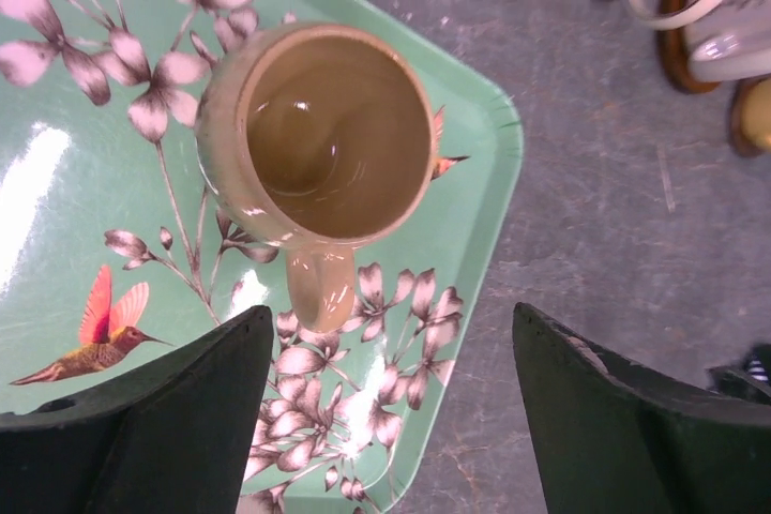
The real width of the tan cup at pixel <317, 131> is roughly 3.7 inches.
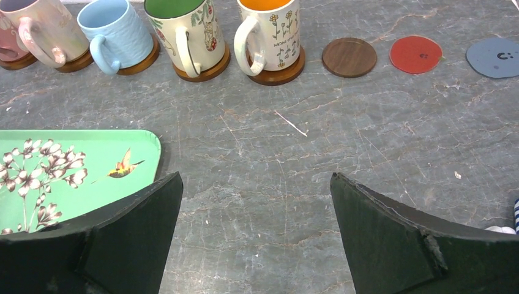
The real width of the wooden coaster at pixel <348, 53> is roughly 3.5 inches.
